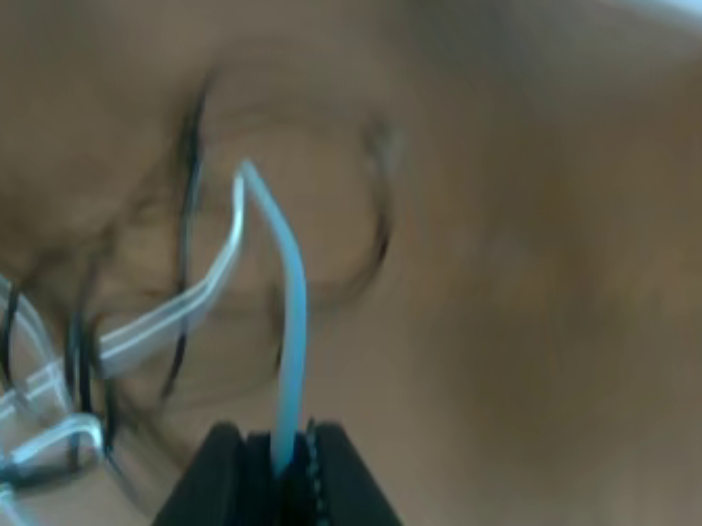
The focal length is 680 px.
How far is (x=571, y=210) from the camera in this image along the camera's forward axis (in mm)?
664

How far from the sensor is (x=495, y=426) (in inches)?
21.85

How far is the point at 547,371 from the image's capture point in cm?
60.2

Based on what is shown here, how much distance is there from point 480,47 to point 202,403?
0.415 meters

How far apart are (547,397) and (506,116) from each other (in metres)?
0.250

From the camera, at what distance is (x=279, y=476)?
88mm

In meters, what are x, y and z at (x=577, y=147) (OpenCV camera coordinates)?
(0.219, -0.114, 0.687)

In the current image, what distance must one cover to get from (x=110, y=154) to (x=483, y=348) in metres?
0.327

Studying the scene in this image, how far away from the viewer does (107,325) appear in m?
0.390

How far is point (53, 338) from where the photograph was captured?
0.371 m

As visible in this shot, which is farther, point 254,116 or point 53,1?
point 254,116

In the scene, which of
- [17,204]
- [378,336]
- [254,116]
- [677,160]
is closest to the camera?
[17,204]

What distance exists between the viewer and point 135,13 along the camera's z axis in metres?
0.433

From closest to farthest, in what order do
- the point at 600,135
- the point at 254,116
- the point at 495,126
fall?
the point at 254,116 → the point at 495,126 → the point at 600,135

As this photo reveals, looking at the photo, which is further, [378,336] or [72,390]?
[378,336]

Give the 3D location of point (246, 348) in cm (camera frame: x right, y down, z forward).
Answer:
(-6.9, 5.5, 44.1)

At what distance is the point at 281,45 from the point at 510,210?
0.250 metres

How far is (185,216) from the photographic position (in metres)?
0.431

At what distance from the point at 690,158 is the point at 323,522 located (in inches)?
33.25

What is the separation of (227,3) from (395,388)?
305mm

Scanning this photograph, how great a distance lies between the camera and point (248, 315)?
44.5 centimetres

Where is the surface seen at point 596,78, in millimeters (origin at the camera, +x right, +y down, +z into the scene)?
(254, -194, 729)

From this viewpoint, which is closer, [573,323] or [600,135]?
[573,323]
